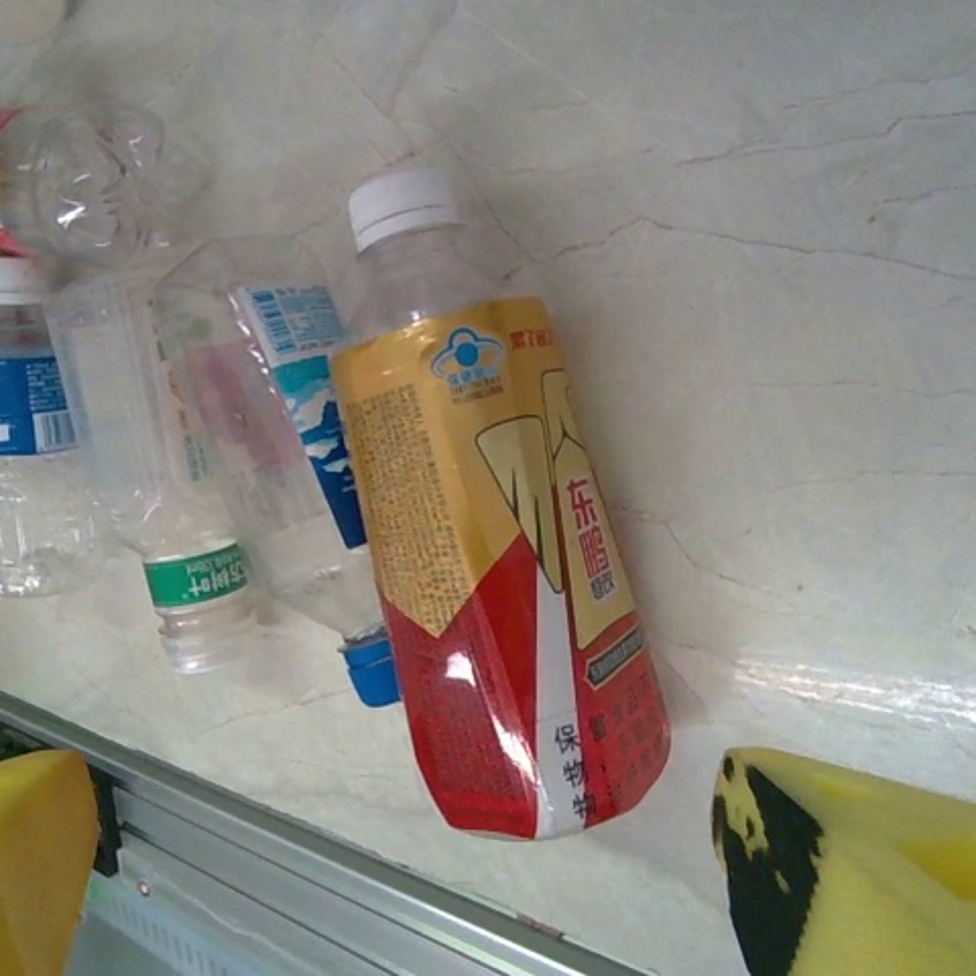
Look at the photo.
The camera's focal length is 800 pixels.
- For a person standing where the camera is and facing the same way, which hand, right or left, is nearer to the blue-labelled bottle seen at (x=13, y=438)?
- Left.
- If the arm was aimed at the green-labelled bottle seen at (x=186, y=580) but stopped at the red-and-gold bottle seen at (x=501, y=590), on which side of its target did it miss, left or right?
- Right.
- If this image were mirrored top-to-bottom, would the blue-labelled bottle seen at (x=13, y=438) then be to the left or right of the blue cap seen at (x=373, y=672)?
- Left.
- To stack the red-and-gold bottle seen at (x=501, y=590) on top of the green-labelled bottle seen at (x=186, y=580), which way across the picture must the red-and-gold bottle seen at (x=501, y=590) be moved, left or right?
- Left.
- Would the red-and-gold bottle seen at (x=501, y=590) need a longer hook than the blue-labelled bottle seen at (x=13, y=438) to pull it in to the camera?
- No.
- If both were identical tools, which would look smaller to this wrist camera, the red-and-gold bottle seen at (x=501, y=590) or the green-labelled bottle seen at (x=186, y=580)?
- The green-labelled bottle.
